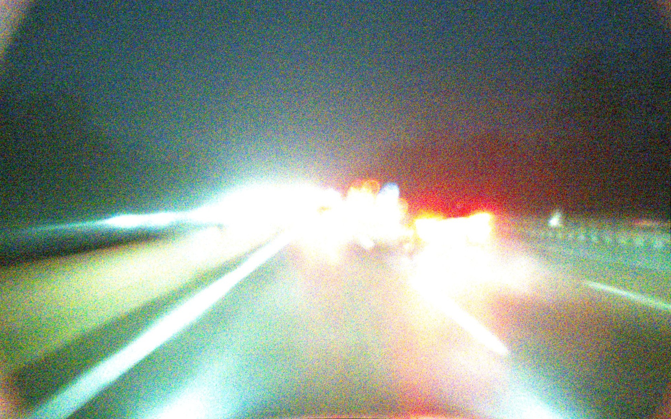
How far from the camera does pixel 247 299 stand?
31.5 ft

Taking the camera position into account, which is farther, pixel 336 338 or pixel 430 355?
pixel 336 338

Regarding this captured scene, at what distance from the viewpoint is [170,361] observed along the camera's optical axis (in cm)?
575

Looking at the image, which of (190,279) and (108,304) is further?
(190,279)

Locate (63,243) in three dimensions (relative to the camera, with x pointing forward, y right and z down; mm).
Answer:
(8776, -4323, 560)

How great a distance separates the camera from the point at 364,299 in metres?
9.70

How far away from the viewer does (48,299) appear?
20.4 feet

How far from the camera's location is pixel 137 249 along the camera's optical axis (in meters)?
9.31

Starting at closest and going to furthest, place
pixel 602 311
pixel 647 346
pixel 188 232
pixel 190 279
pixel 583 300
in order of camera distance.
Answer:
1. pixel 647 346
2. pixel 602 311
3. pixel 583 300
4. pixel 190 279
5. pixel 188 232

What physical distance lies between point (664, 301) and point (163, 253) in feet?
29.4

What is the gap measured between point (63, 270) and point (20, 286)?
95 centimetres

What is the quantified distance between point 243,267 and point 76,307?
7853mm

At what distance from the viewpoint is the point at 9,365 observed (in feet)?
16.6

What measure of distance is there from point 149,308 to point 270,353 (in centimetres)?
361

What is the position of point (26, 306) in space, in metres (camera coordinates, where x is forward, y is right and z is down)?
(5.76, -3.21, 0.98)

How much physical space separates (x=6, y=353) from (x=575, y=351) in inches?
227

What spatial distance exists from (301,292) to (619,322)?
17.4ft

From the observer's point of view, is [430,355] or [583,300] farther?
[583,300]

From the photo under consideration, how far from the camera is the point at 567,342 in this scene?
670 cm

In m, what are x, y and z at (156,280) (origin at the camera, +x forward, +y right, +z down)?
(9.96, -3.26, 1.26)

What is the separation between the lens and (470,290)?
423 inches

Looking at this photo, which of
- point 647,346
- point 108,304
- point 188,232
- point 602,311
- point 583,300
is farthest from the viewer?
point 188,232

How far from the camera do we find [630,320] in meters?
7.86
